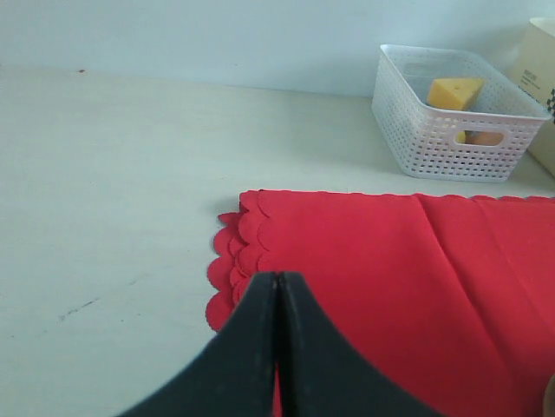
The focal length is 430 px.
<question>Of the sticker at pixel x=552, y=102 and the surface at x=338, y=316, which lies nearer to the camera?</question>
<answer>surface at x=338, y=316</answer>
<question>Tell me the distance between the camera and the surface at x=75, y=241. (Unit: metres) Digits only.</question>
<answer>0.363</answer>
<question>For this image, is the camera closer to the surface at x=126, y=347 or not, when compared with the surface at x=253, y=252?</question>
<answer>Yep.</answer>
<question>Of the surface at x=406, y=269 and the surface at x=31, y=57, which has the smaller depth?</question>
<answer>surface at x=406, y=269</answer>
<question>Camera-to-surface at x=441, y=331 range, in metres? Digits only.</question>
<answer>0.317</answer>
